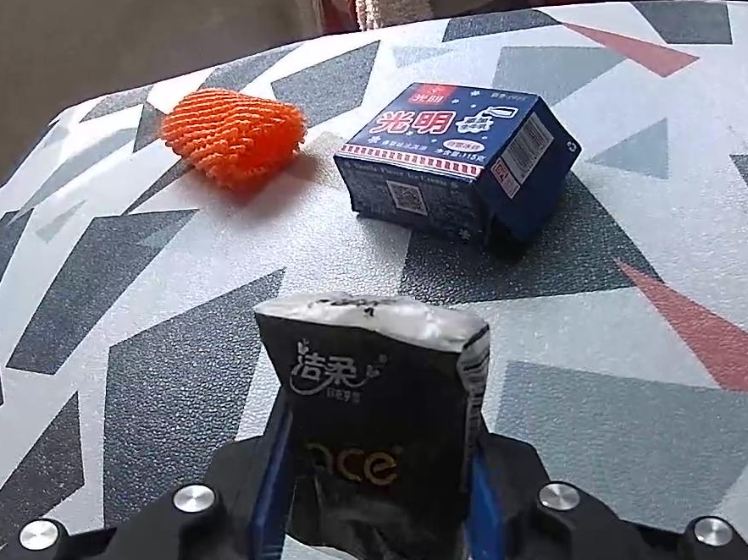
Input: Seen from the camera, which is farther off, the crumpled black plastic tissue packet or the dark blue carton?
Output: The dark blue carton.
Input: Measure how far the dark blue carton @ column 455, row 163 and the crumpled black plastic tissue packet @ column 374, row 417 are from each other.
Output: Roughly 6.2 in.
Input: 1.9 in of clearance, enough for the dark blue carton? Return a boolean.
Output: False
